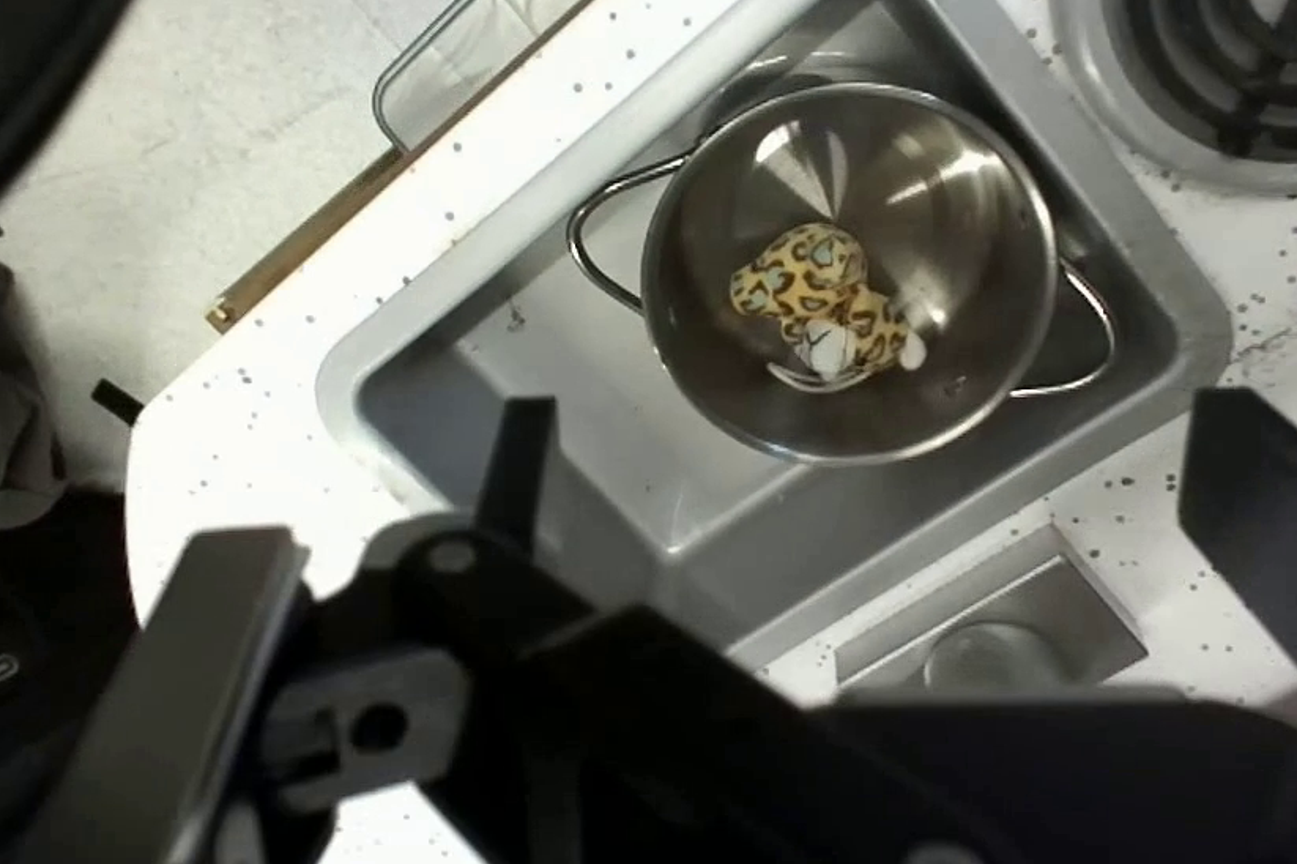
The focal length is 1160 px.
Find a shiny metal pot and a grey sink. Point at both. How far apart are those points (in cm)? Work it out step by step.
Shiny metal pot: at (971, 208), depth ≈ 34.7 cm
Grey sink: at (616, 429), depth ≈ 42.7 cm
Difference in the image plane ≈ 13.4 cm
Depth difference = 42.7 - 34.7 = 8.0 cm
Total distance = √(difference in the image plane² + depth difference²) = √(13.4² + 8.0²) = 15.6 cm
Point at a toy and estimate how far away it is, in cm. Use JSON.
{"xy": [809, 273], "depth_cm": 36.7}
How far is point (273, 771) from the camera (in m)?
0.10
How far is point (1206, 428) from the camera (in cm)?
15.6
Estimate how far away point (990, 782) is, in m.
0.09
